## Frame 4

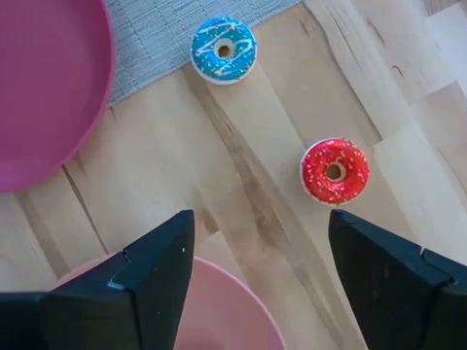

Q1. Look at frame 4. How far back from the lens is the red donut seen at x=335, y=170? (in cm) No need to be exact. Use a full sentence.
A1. The z-distance from the camera to the red donut seen at x=335, y=170 is 22 cm.

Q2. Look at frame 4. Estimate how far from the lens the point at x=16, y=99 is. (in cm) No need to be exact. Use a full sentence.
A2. The z-distance from the camera to the point at x=16, y=99 is 24 cm.

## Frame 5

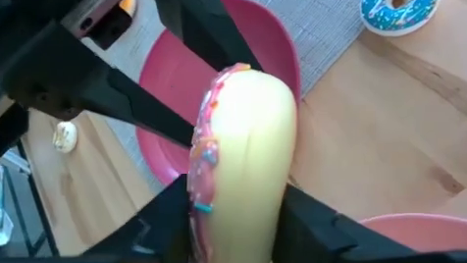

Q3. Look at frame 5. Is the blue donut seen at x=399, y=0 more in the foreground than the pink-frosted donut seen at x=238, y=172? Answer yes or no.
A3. No.

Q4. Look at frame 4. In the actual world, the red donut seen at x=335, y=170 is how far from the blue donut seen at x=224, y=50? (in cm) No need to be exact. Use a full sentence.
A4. A string stretched from the red donut seen at x=335, y=170 to the blue donut seen at x=224, y=50 would measure 12 cm.

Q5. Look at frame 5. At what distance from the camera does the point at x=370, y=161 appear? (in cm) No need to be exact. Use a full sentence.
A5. In camera coordinates, the point at x=370, y=161 has a depth of 25 cm.

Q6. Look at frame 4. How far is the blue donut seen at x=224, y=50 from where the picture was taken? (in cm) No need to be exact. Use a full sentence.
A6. The distance between the lens and the blue donut seen at x=224, y=50 is 23 cm.

